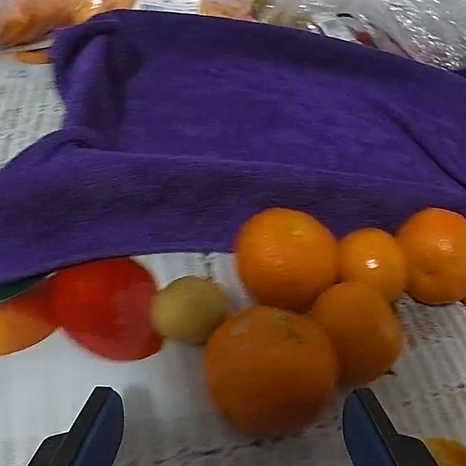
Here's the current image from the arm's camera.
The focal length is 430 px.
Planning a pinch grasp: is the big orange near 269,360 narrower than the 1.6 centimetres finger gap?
no
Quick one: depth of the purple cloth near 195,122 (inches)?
I'd estimate 9.3 inches.
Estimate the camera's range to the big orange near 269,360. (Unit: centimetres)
Approximately 11.9 centimetres.
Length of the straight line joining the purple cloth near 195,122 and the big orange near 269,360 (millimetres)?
168 millimetres
